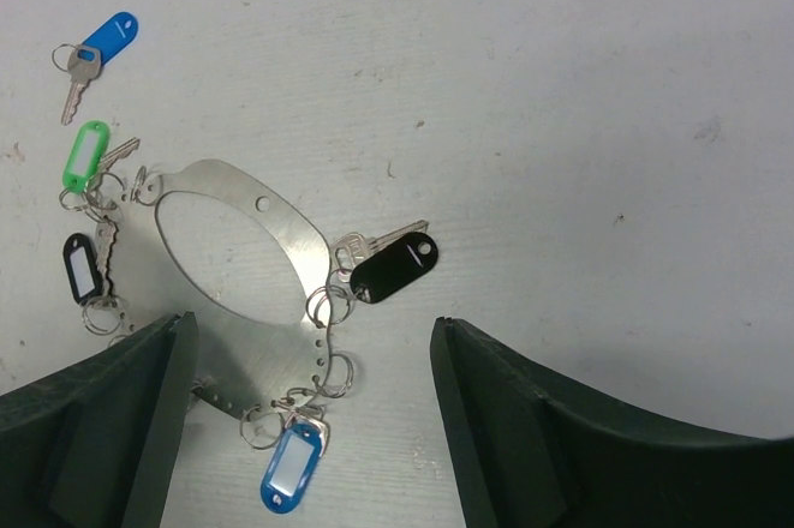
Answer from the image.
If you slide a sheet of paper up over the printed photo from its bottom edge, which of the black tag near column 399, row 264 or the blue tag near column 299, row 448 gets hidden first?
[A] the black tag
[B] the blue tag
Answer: B
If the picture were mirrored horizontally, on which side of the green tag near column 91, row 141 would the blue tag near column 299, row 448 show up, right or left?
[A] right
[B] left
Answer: B
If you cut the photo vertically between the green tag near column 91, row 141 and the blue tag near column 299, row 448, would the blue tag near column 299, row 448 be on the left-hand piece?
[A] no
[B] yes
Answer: A
